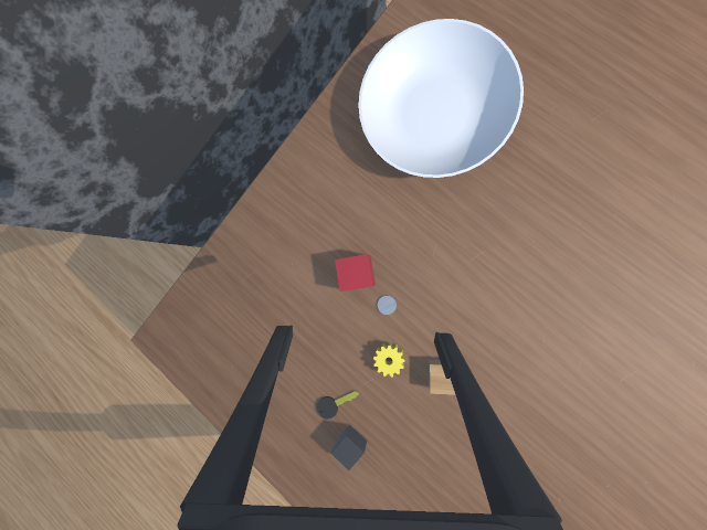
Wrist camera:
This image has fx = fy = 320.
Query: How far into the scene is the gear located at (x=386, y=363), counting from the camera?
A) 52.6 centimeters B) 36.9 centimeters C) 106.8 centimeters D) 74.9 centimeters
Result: B) 36.9 centimeters
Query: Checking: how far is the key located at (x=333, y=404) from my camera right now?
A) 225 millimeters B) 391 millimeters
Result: B) 391 millimeters
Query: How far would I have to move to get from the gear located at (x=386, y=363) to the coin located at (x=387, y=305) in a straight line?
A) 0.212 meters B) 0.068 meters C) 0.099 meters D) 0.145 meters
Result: B) 0.068 meters
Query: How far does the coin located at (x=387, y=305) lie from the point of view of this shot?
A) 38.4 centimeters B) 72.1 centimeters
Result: A) 38.4 centimeters
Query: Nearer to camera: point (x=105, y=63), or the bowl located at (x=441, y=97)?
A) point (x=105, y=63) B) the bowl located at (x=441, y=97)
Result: B) the bowl located at (x=441, y=97)
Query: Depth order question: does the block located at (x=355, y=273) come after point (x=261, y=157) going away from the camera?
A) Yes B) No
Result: B) No
